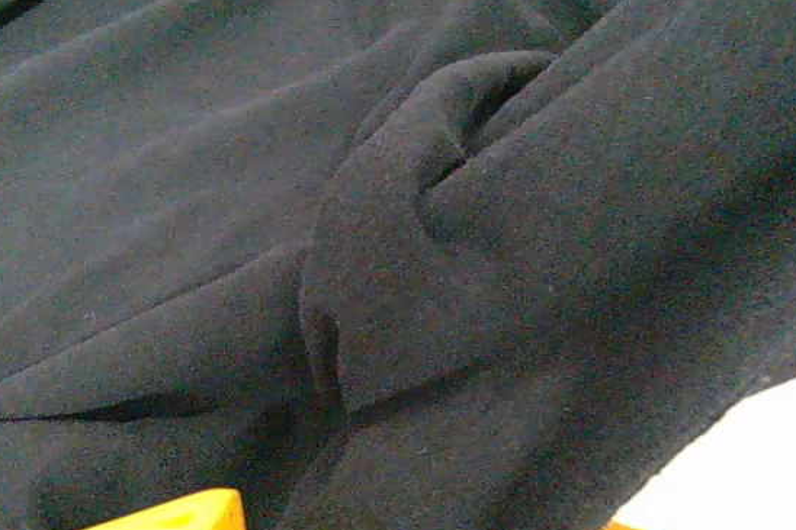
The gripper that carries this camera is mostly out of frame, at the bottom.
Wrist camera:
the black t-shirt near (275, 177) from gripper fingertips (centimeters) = 14.7
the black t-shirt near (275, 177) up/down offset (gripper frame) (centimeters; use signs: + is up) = 2.4
